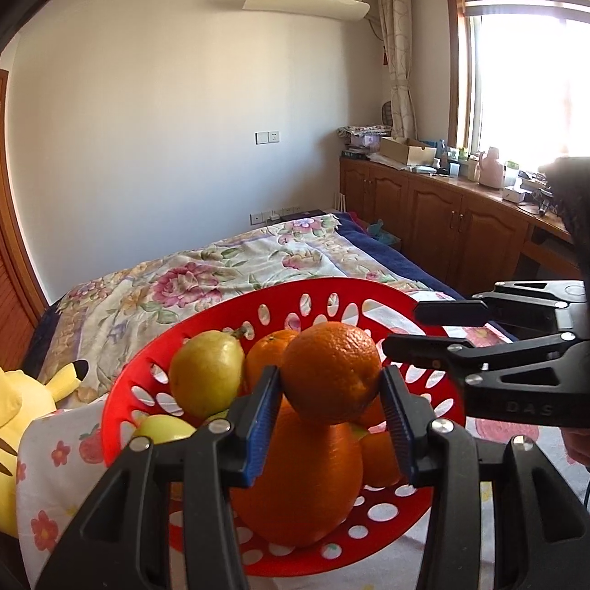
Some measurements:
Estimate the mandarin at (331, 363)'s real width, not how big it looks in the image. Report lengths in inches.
1.6 in
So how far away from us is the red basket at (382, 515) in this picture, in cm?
12.2 cm
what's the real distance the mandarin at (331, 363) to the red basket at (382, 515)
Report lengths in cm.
10.5 cm
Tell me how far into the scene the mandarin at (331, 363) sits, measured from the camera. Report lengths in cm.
10.2 cm
